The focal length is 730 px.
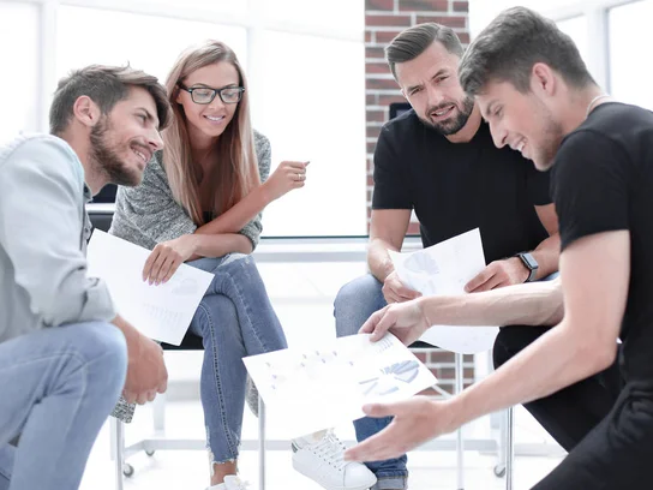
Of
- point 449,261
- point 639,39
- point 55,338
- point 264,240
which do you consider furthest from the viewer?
point 639,39

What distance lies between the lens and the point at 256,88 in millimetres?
3722

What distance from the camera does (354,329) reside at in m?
1.85

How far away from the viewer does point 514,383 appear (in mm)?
969

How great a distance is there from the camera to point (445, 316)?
1.35 m

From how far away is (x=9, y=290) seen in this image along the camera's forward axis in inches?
47.4

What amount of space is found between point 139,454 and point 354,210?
1.76m

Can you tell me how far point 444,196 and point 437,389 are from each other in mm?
1130

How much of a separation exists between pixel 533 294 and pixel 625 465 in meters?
0.44

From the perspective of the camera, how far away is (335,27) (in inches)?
149

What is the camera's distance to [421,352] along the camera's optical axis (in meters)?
2.97

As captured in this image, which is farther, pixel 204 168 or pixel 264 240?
pixel 264 240

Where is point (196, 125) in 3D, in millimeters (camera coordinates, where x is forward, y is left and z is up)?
(2091, 372, 341)

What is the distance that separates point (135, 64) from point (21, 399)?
9.43ft

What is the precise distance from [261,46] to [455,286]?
2434 millimetres

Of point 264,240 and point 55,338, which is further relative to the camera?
point 264,240

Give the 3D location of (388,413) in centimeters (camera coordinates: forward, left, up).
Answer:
(98, -8, -23)

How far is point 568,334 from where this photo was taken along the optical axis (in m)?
0.93

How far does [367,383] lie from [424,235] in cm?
100

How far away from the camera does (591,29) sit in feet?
10.7

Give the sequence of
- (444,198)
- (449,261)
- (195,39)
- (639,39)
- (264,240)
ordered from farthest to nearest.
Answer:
1. (195,39)
2. (639,39)
3. (264,240)
4. (444,198)
5. (449,261)

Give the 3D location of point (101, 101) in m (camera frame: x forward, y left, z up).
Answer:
(1.56, 0.48, 0.31)
